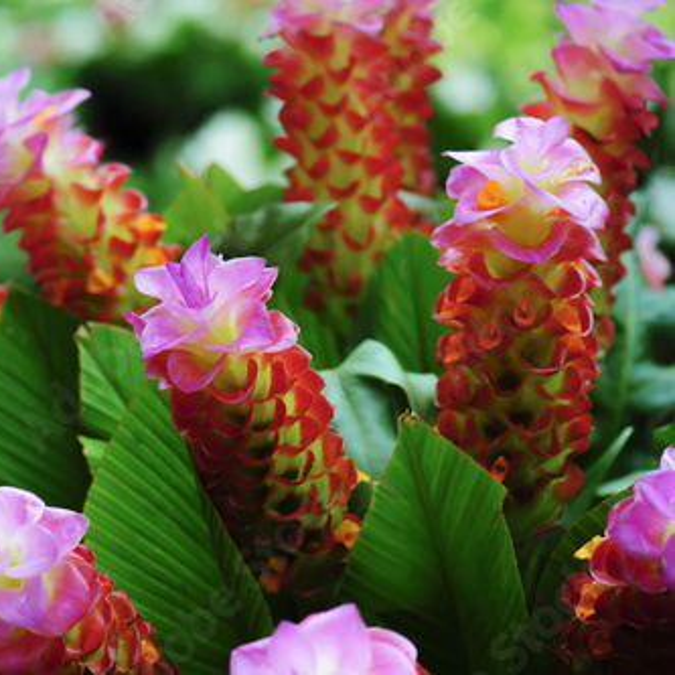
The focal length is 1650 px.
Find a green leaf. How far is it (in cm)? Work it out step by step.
Pixel: (171, 544)
Endpoints: (120, 422), (226, 671)
Size in pixels = √((226 - 120)² + (671 - 422)²) = 271 px
True size ≈ 10.6 cm
Distance from the camera = focal length × true size / size in pixels = 1650 × 10.6 / 271 = 64.5 cm
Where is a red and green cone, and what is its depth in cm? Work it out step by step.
Pixel: (521, 317)
Endpoints: (521, 118), (521, 540)
Size in pixels = 540 - 118 = 422 px
True size ≈ 16.0 cm
Distance from the camera = focal length × true size / size in pixels = 1650 × 16.0 / 422 = 62.6 cm
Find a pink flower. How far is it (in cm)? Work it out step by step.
Pixel: (327, 649)
Endpoints: (232, 653), (414, 647)
Size in pixels = √((414 - 232)² + (653 - 647)²) = 182 px
True size ≈ 5.7 cm
Distance from the camera = focal length × true size / size in pixels = 1650 × 5.7 / 182 = 51.7 cm
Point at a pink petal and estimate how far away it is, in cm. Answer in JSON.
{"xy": [19, 603], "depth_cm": 54.2}
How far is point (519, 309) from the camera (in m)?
0.619
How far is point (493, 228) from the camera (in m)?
0.605
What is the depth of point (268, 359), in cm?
59.7
